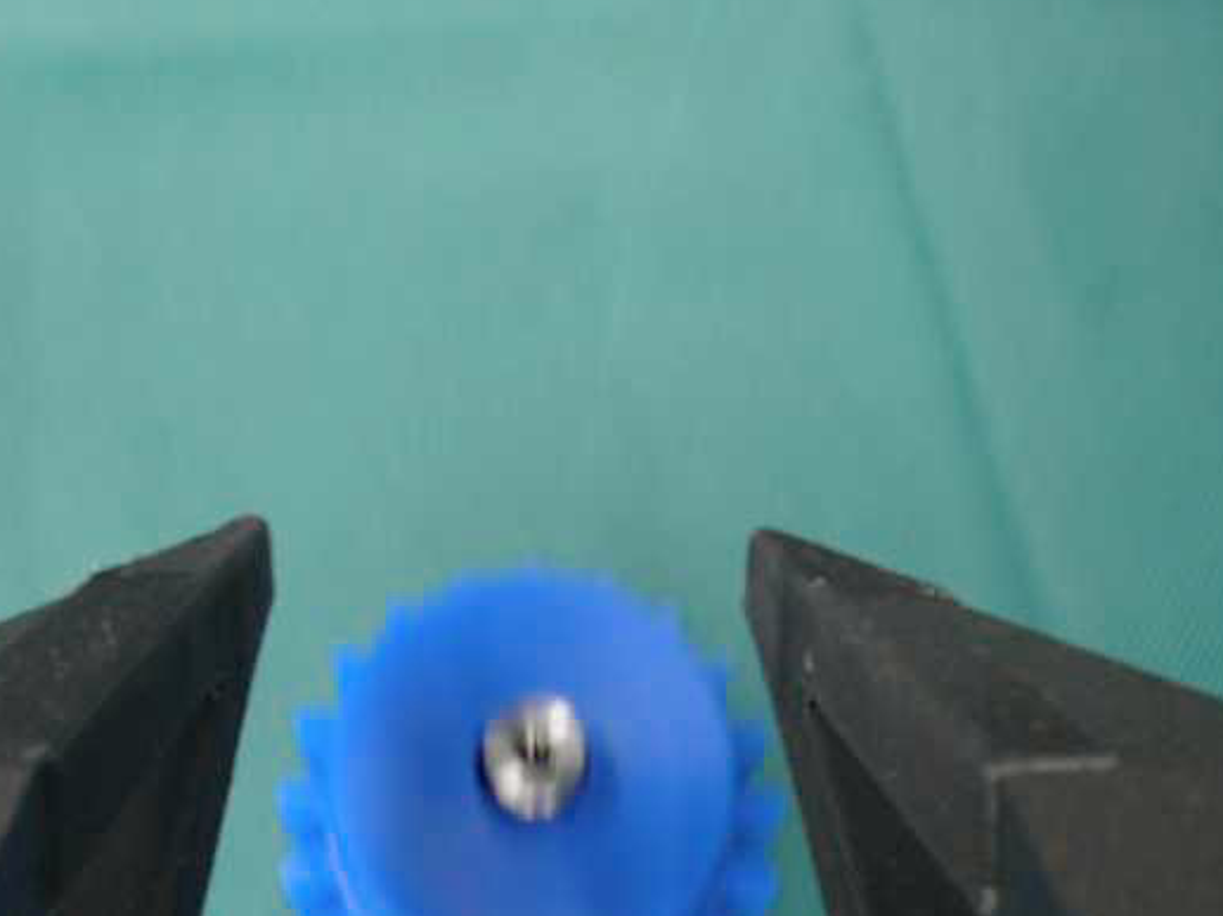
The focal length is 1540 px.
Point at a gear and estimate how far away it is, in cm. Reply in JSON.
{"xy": [531, 869], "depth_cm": 17.5}
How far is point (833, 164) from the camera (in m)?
0.279
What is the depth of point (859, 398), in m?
0.256
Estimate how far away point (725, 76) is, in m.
0.288
